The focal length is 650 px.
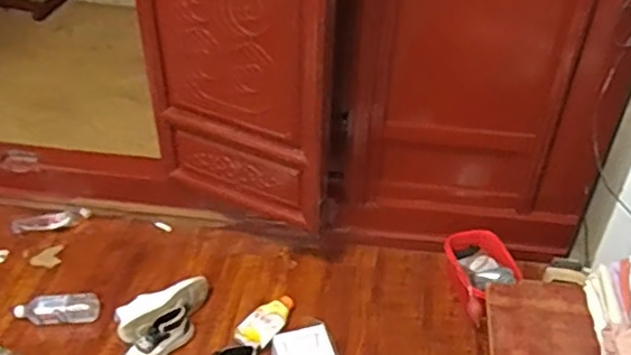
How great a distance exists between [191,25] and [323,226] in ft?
2.241

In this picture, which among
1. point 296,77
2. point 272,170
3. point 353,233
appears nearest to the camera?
point 296,77

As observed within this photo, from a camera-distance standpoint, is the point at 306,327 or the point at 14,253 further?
the point at 14,253

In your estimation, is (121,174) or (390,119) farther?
(121,174)

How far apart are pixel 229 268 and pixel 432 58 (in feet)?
2.697

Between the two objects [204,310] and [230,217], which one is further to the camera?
[230,217]

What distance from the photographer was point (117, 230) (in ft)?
6.673

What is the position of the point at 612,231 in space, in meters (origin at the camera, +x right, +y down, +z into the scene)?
(0.774, 0.139, 1.634)

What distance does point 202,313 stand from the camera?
69.91 inches

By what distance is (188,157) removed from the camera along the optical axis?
1.876 meters

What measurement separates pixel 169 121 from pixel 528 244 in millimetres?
1052

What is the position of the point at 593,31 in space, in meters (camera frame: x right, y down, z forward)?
(0.666, -0.349, 1.537)

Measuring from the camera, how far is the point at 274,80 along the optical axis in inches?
62.20

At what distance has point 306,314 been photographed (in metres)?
1.772

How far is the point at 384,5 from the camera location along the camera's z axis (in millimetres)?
1595

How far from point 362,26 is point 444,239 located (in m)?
0.662

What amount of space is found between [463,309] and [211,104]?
867 millimetres

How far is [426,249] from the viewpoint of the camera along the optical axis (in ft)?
6.300

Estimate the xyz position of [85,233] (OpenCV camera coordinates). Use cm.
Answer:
(-68.4, 17.1, 202.2)

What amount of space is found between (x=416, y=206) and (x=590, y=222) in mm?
490

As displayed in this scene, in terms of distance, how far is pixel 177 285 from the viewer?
1749mm

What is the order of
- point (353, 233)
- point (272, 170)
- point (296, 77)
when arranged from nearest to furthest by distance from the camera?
point (296, 77), point (272, 170), point (353, 233)

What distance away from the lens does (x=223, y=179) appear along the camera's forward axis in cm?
185.0
